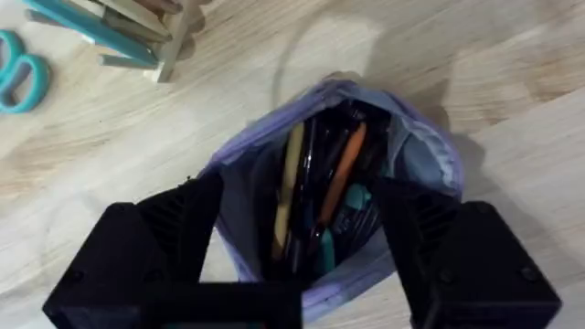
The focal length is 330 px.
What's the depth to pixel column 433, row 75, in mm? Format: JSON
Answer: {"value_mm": 248}
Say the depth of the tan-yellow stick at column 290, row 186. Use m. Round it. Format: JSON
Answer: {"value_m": 0.25}
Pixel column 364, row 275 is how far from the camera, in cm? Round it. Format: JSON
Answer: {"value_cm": 20}
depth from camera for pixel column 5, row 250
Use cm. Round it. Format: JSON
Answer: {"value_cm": 40}
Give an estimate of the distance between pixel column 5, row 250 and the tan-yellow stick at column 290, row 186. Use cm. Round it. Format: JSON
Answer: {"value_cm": 39}
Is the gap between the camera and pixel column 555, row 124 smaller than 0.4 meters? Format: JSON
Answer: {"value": true}
